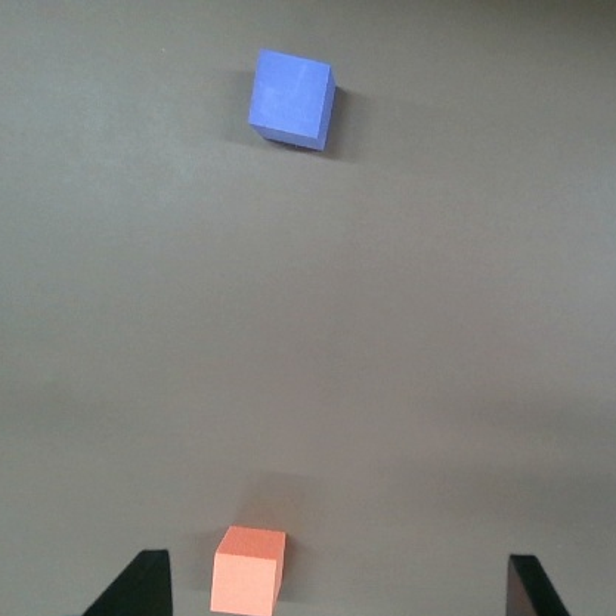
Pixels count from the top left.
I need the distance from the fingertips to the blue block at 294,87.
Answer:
Around 42.4 centimetres.
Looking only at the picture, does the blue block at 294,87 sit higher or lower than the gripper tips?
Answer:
Higher.
